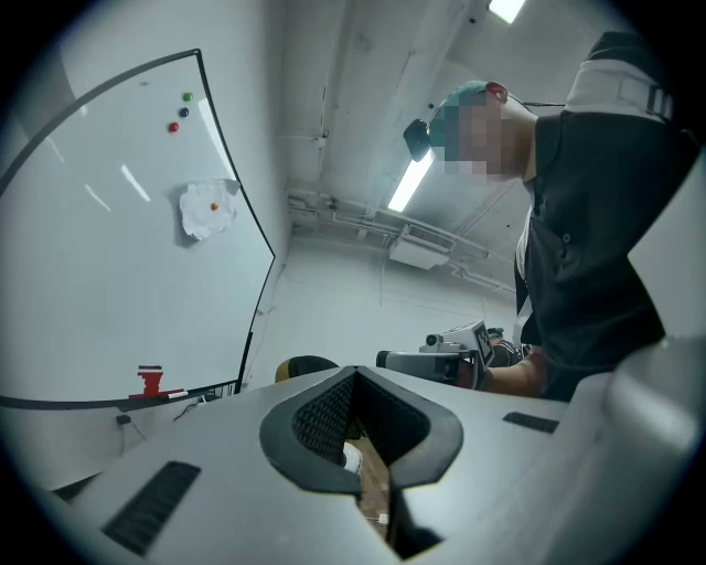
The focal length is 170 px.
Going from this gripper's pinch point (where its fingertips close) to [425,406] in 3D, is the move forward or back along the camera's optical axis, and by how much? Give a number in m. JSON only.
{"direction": "back", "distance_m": 0.052}

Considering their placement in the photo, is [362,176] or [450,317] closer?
[362,176]

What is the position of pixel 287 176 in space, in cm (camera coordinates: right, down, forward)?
(-92.4, -152.8, 202.7)

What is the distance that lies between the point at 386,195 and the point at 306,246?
5.480 feet

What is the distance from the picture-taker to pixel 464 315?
313.7cm

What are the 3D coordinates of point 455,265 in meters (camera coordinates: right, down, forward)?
(1.996, -0.369, 2.964)

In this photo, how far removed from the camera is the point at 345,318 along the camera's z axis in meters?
2.671

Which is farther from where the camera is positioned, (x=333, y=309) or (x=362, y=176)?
(x=333, y=309)

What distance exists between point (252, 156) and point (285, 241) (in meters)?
1.613

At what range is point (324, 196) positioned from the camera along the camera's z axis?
2165mm

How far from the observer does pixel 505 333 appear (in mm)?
3168

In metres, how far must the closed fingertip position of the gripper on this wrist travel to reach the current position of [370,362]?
2.659

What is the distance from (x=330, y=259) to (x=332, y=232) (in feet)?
1.852

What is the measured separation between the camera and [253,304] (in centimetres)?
100.1

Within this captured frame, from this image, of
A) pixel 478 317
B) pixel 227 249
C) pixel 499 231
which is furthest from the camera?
pixel 478 317

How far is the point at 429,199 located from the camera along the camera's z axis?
7.805 ft

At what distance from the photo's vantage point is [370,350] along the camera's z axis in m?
2.552

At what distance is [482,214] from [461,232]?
52.8 cm

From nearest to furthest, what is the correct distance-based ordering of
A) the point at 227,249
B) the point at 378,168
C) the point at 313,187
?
the point at 227,249, the point at 378,168, the point at 313,187

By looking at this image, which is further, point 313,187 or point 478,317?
point 478,317

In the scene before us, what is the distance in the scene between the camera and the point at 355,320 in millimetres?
2685

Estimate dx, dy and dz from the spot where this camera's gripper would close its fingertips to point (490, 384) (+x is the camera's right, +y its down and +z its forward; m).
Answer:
(0.216, 0.111, 0.092)

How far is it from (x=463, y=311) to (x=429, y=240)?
181.3cm

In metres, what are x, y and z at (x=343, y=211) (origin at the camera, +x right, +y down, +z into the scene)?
(-0.155, -1.214, 2.642)

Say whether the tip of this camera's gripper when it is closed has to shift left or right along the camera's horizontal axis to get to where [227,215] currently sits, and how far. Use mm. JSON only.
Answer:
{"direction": "left", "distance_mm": 556}

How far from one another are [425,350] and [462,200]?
298.3 centimetres

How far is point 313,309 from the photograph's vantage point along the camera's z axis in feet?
8.600
